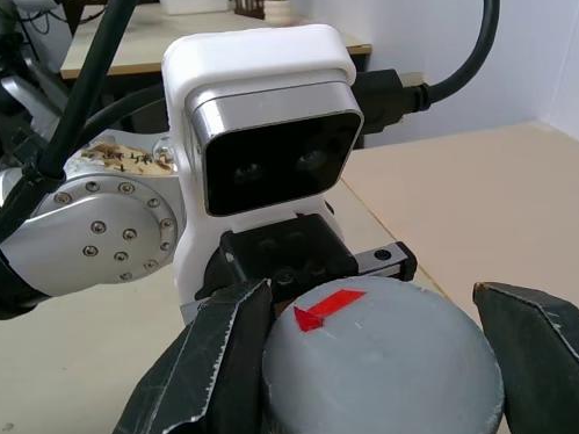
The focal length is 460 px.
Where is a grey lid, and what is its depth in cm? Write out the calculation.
Position in the image: (385, 395)
Edge pixels: (265, 349), (496, 428)
Size in pixels = √((496 − 265)² + (428 − 349)²) = 244 px
True size ≈ 4.4 cm
Depth = focal length × true size / size in pixels = 460 × 4.4 / 244 = 8.3 cm
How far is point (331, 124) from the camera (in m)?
0.118
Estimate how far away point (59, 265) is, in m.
0.186
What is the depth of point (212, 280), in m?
0.153
